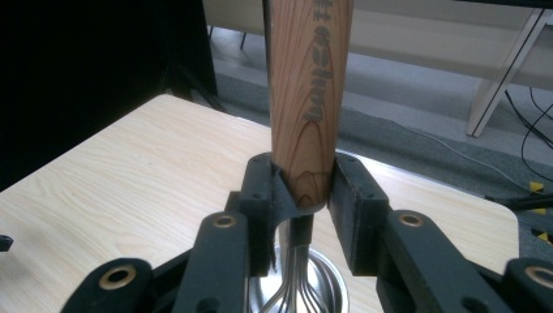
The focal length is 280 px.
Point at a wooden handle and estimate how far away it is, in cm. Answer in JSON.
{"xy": [309, 24], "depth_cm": 7.9}
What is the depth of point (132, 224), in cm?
44.9
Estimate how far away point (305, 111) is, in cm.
8.8
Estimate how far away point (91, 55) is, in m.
1.092
